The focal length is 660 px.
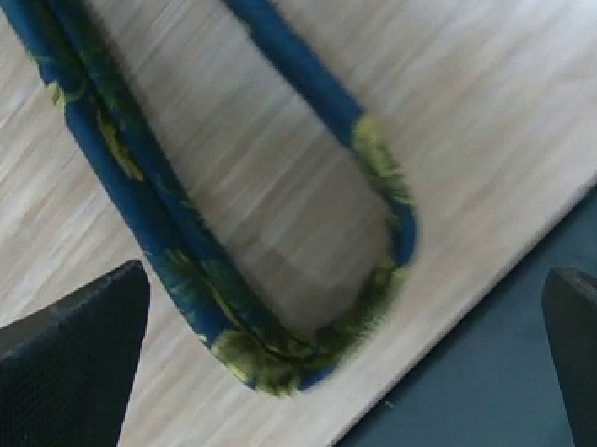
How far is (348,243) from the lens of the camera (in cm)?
19.7

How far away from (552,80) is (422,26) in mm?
40

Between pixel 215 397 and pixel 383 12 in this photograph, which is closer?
pixel 383 12

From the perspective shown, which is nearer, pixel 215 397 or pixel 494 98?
pixel 494 98

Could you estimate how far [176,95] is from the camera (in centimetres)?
19.2

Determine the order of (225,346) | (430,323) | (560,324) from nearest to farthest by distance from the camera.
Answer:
(560,324) → (225,346) → (430,323)

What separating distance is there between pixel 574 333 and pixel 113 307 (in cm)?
9.2

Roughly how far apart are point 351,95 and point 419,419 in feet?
0.337

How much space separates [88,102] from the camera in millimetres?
180

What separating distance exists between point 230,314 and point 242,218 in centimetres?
2.9

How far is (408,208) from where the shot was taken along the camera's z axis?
0.619 ft

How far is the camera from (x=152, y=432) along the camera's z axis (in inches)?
8.63

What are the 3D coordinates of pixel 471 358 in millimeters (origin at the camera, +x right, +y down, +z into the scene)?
(53, 41, 200)

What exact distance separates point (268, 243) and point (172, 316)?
0.038 metres

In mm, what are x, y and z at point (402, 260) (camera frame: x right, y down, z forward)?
(31, 11, 195)

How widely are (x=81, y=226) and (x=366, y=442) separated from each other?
11.1 cm

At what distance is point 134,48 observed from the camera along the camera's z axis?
190 millimetres

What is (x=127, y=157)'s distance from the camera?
7.31 inches

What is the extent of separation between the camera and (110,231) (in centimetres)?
20.5

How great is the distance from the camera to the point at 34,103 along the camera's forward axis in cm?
19.8

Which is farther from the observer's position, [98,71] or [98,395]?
[98,71]

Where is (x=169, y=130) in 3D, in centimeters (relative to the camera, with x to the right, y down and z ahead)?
(-3.7, -2.7, 19.5)

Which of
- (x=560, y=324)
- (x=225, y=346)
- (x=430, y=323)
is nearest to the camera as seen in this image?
(x=560, y=324)
